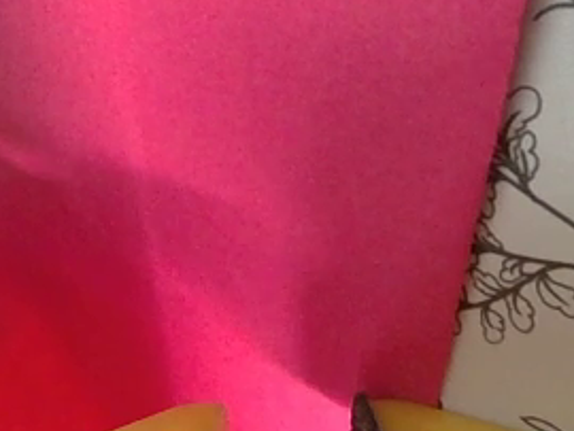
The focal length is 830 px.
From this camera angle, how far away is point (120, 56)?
96 millimetres

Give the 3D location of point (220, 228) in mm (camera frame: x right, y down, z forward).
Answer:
(-8, 1, 97)

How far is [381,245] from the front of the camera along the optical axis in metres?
0.082

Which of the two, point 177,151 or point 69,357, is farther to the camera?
point 69,357

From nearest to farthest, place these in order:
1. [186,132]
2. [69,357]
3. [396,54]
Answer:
1. [396,54]
2. [186,132]
3. [69,357]

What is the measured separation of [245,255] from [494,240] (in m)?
0.032

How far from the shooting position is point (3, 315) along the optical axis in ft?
0.474

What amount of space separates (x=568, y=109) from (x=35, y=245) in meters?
0.091

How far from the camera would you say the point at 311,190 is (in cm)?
8.5

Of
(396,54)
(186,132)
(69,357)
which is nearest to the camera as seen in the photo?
(396,54)

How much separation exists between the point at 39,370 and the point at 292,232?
0.072 m

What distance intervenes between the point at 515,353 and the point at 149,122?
48 mm

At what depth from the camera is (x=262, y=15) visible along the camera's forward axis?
0.079 m

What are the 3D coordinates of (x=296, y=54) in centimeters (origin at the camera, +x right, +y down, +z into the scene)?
(0.1, -1.6, 7.9)

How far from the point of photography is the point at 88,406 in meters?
0.138

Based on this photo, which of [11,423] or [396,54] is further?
[11,423]

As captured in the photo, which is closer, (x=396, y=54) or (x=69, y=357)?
(x=396, y=54)

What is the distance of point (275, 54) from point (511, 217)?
0.090 feet

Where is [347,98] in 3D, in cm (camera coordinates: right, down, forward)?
(0.6, -1.1, 7.7)

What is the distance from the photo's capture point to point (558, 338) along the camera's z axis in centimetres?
7.5

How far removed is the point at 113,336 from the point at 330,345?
0.044 meters

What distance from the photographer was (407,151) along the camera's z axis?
7.5cm

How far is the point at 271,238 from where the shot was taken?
9.3 cm
